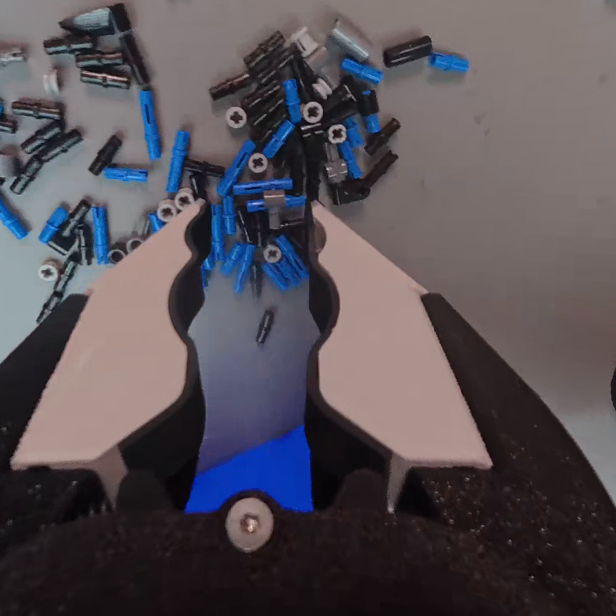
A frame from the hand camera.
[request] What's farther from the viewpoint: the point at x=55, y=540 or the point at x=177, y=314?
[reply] The point at x=177, y=314 sits farther back.
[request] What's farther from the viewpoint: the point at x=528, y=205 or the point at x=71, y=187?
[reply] The point at x=528, y=205 sits farther back.
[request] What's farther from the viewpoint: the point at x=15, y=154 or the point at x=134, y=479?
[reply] The point at x=15, y=154 sits farther back.
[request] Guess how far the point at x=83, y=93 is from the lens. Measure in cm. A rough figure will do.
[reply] Estimated at 13 centimetres.
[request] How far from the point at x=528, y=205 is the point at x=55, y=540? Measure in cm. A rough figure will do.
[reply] 21 centimetres or so.
